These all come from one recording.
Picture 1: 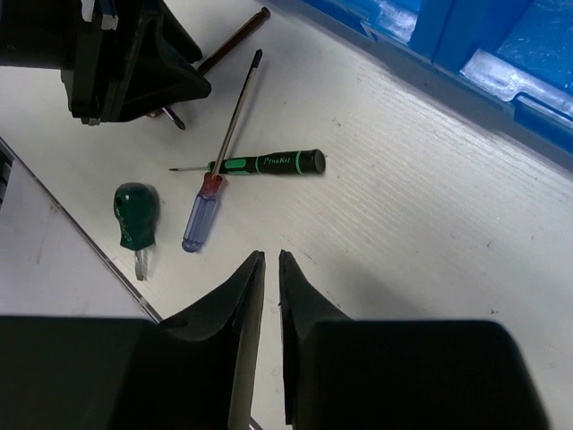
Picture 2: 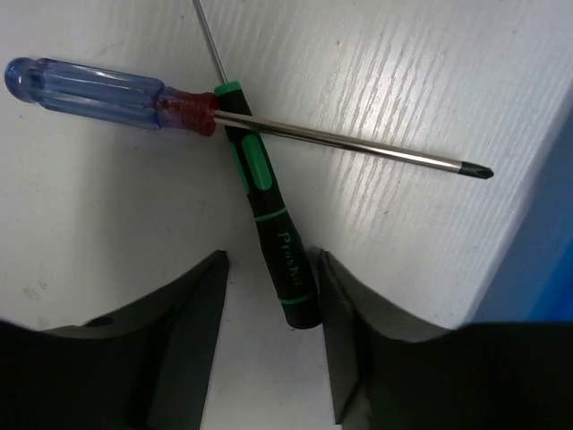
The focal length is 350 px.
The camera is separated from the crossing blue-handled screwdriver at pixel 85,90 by 12 cm.
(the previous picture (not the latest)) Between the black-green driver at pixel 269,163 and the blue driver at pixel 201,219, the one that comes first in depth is the black-green driver.
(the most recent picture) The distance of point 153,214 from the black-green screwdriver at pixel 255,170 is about 5 cm.
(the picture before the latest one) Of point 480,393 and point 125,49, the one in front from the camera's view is point 480,393.
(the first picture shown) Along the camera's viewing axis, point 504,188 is 20 cm out.
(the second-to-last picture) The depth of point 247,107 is 27 cm.
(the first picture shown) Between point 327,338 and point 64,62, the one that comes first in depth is point 327,338.
